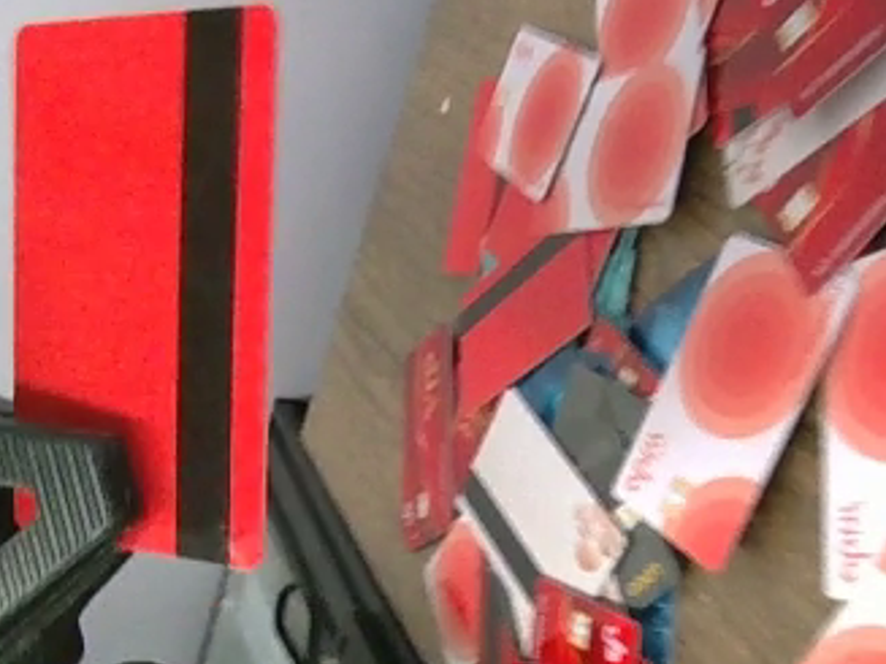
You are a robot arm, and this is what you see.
Q1. From end to end, how long is the red card at pixel (142, 112) (cm)?
A1. ~8.3 centimeters

Q2. The red card at pixel (142, 112) is how far from the camera (cm)?
A2. ~16.3 centimeters

